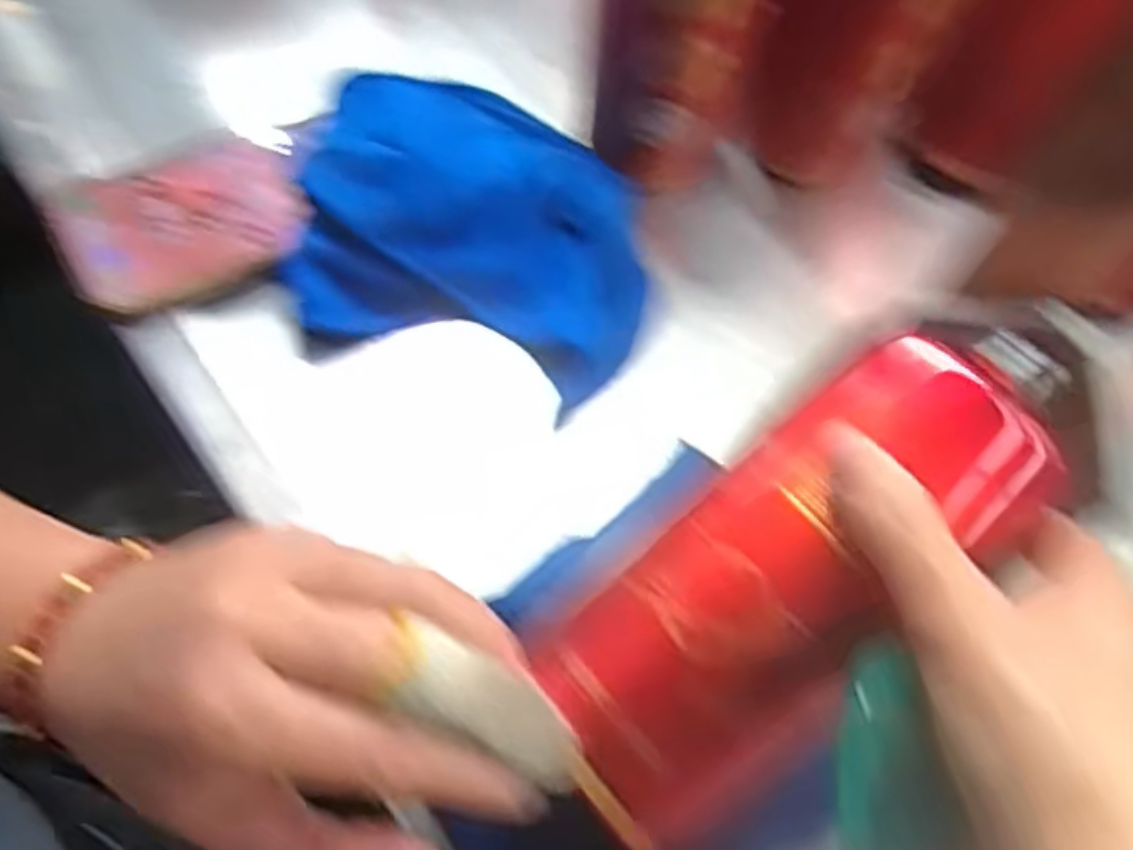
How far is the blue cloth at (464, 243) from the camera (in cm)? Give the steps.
Edges: (300, 192), (649, 280)
True size ≈ 16.8 cm
Apparent size = √((649 − 300)² + (280 − 192)²) = 360 px
Focal length ≈ 970 px
Depth = focal length × true size / apparent size = 970 × 16.8 / 360 = 45.3 cm
